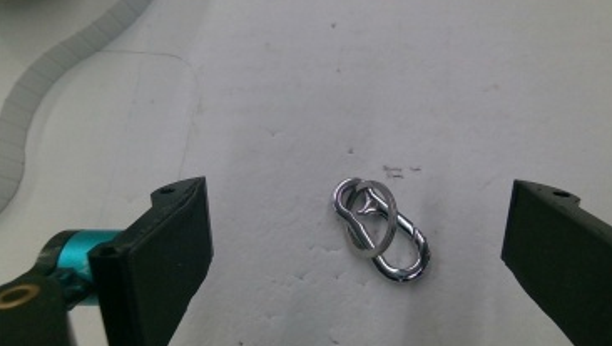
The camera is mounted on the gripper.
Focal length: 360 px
(1) What's the range from the camera to the surface at (132, 188)?
Solution: Roughly 18.0 centimetres
(2) How much more depth does the surface at (14, 104) have than the surface at (582, 213)?
Solution: Roughly 12.3 centimetres
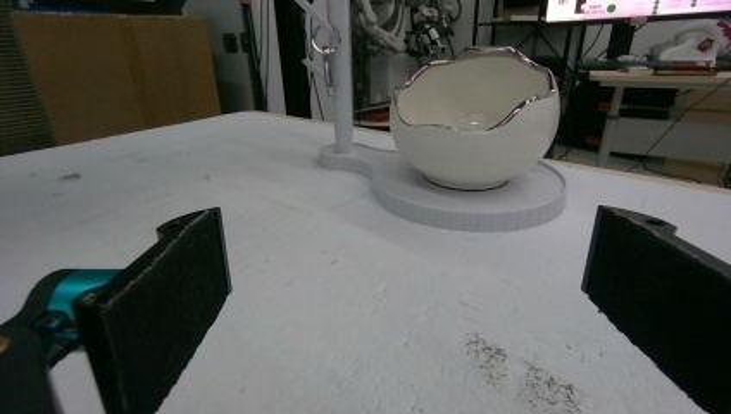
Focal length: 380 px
(3) What's the range from the camera to the surface at (293, 211)?
Solution: Roughly 31.3 centimetres
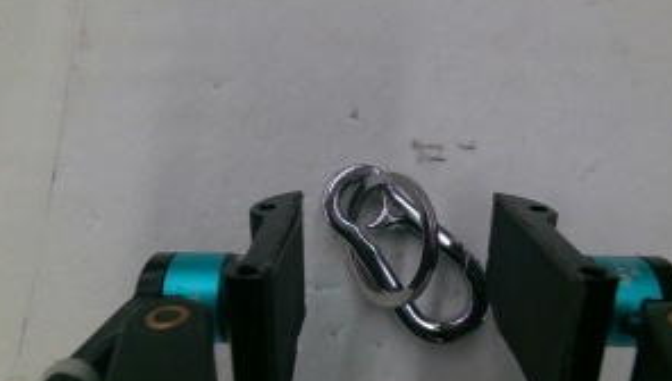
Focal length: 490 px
(4) What's the range from the camera to the surface at (144, 298)?
Solution: Roughly 7.4 centimetres
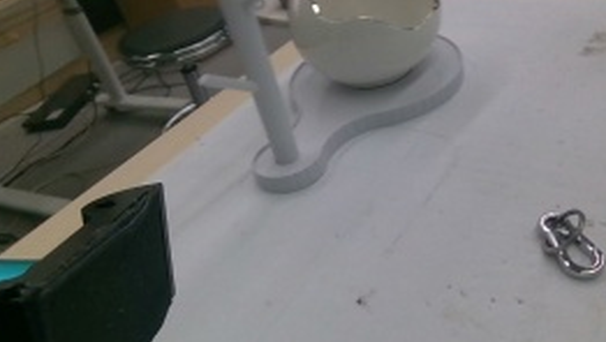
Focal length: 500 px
(5) What's the range from the camera to the surface at (311, 190)?
Solution: Roughly 38.3 centimetres
